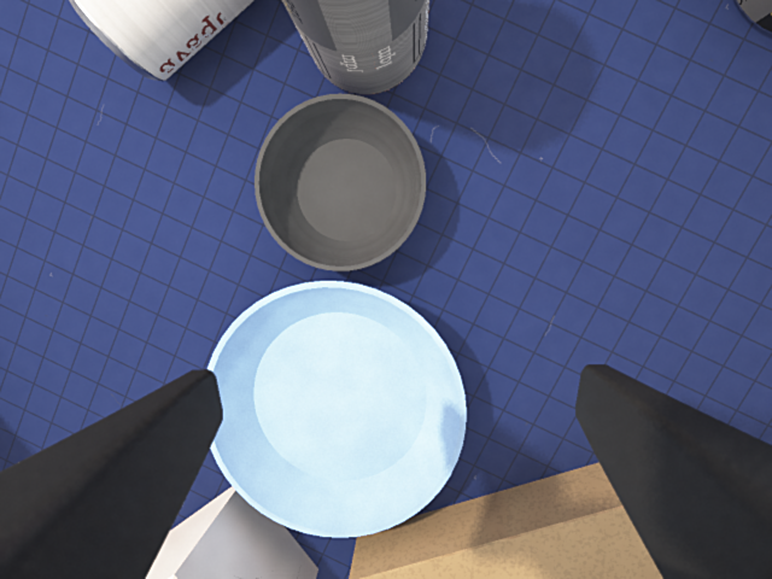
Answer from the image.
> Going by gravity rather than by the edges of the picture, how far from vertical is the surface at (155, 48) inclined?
around 21 deg
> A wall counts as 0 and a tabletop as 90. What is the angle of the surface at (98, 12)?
around 72 deg
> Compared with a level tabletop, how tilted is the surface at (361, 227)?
around 0 deg
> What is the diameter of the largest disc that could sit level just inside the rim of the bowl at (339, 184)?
around 8.4cm
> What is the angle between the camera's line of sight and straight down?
around 7 deg
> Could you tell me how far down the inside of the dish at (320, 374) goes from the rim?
around 2.2cm
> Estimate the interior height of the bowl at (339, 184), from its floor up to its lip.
around 2.3cm
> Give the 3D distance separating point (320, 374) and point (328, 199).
around 10.4cm
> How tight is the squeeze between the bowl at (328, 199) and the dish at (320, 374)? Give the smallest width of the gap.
around 0.6cm
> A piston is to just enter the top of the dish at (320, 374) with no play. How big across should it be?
around 14.0cm
